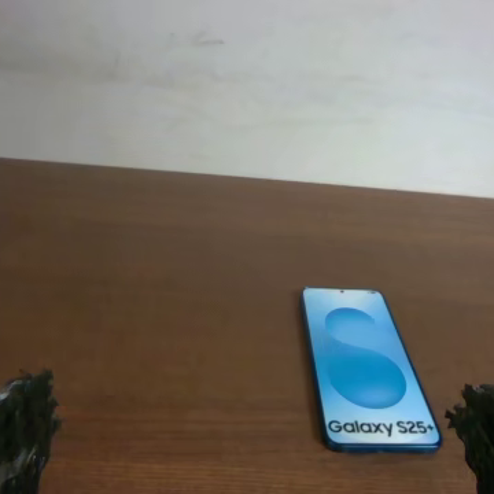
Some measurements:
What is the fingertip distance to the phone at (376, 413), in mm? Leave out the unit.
227
